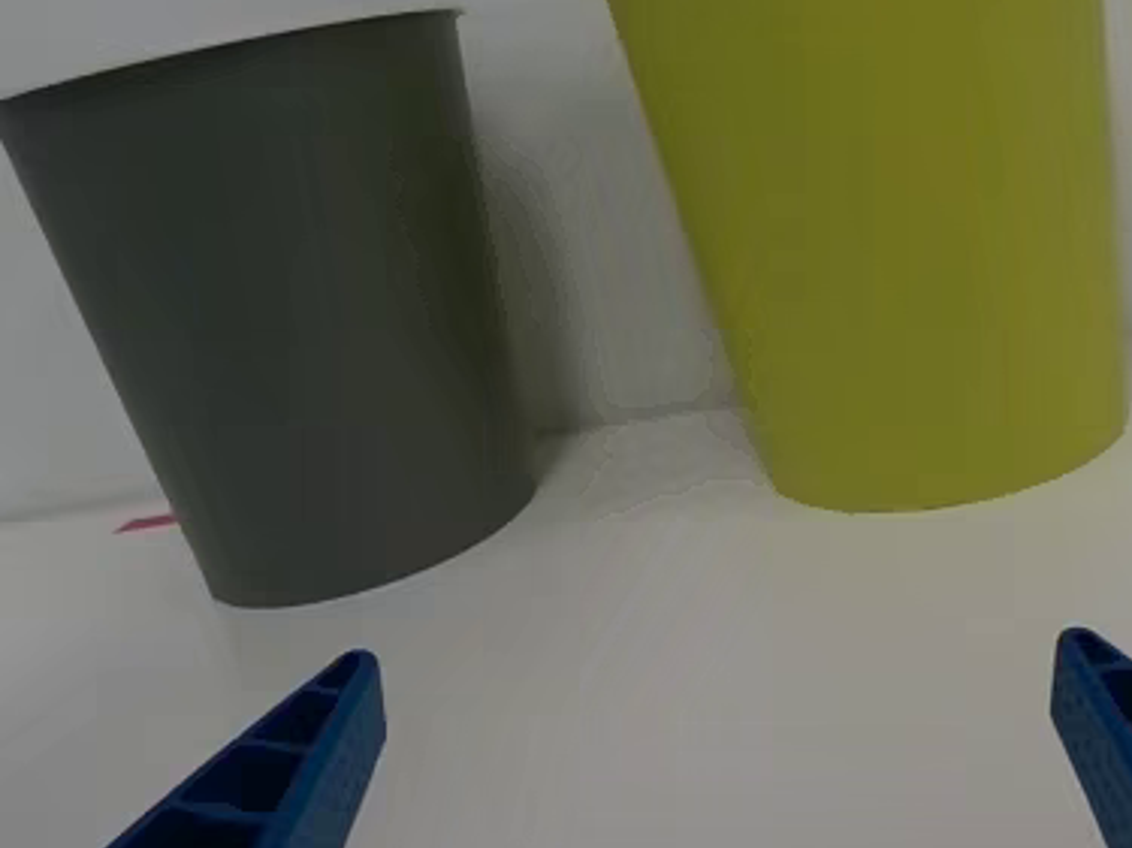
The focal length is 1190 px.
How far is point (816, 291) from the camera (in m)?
0.444
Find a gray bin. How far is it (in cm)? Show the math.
Location: (300, 300)
Edge pixels: (221, 46), (331, 596)
Size in the image = √((331 - 221)² + (596 - 46)²) = 561 px
Actual size ≈ 22.9 cm
Distance from the camera = focal length × actual size / size in the image = 1190 × 22.9 / 561 = 48.6 cm
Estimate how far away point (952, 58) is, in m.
0.406
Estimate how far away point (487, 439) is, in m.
0.535
